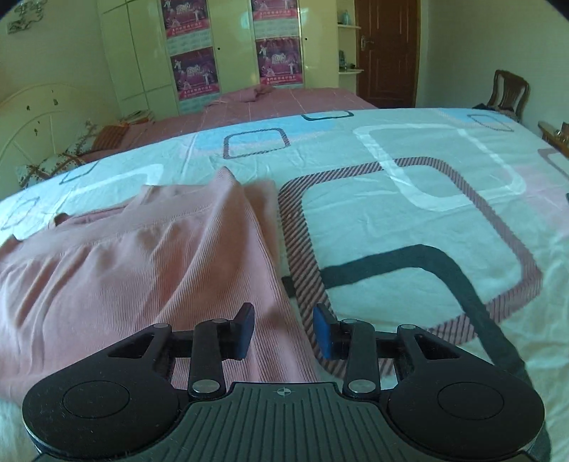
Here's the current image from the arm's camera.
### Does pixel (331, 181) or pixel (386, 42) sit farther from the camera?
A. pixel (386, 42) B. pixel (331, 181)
A

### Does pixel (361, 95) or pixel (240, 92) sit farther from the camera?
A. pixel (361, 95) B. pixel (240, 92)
A

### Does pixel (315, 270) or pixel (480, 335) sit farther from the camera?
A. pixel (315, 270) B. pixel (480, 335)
A

